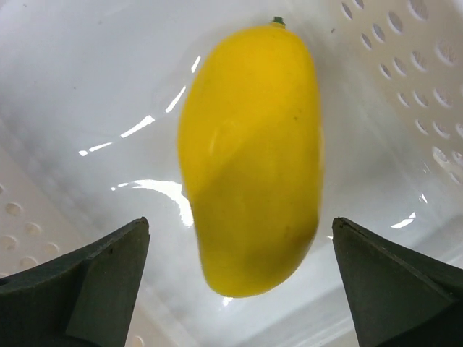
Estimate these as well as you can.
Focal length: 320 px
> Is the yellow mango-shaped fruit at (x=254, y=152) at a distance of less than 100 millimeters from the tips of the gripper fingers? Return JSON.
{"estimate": true}
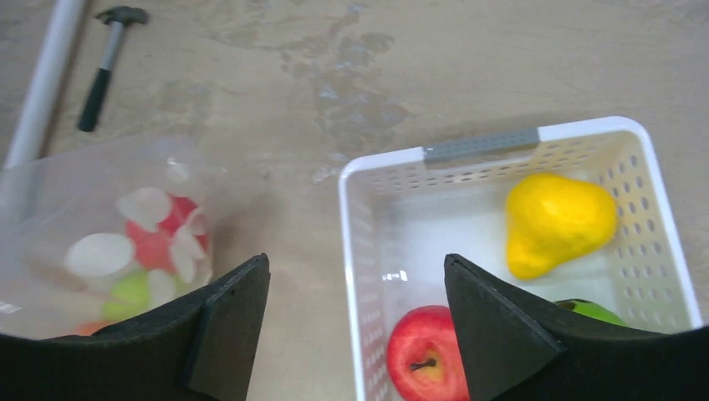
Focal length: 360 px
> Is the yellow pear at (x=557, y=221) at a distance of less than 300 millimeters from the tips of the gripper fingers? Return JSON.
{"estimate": true}
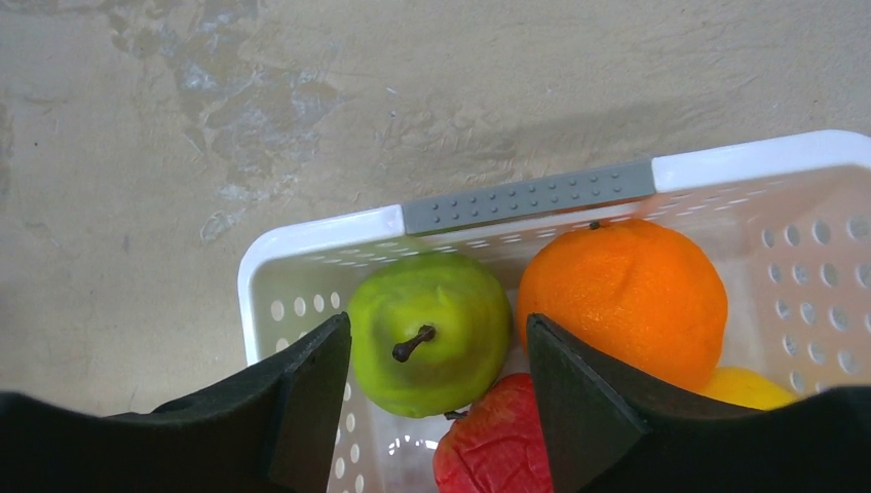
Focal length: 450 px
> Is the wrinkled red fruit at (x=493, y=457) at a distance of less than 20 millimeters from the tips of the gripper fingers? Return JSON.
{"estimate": false}
